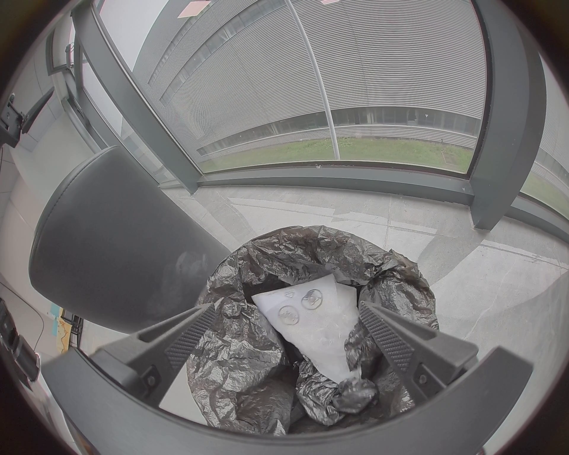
Along the viewing direction, how far away is the spot at pixel x=396, y=322? Roughly is fine. Answer: About 0.06 m
Is it the spot at pixel x=415, y=200 or the spot at pixel x=242, y=92 that's farther from the camera? Answer: The spot at pixel x=242, y=92
Compare the depth of the spot at pixel x=206, y=208 and the spot at pixel x=289, y=112. Which is farther? Answer: The spot at pixel x=206, y=208
Which of the spot at pixel x=185, y=227 or the spot at pixel x=307, y=202 is the shorter distance from the camera? Answer: The spot at pixel x=185, y=227
Quick check: how far is the spot at pixel x=415, y=200 from the spot at pixel x=206, y=208? Roughly is fine. Answer: About 0.89 m
